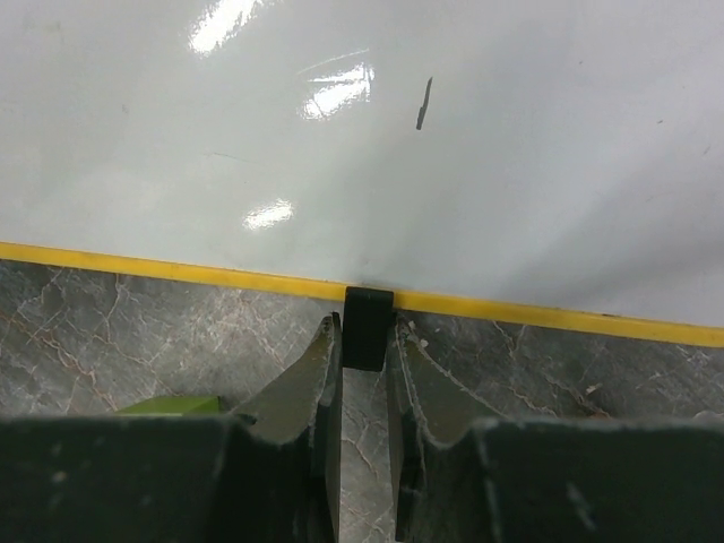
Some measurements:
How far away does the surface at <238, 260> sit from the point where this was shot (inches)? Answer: Depth: 6.2 in.
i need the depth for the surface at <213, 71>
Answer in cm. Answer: Approximately 14.9 cm.
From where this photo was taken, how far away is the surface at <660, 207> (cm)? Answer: 14.0 cm.
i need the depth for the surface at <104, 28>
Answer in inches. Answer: Somewhere near 6.0 in.
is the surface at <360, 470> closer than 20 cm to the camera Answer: Yes
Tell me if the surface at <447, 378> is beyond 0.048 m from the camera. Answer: Yes
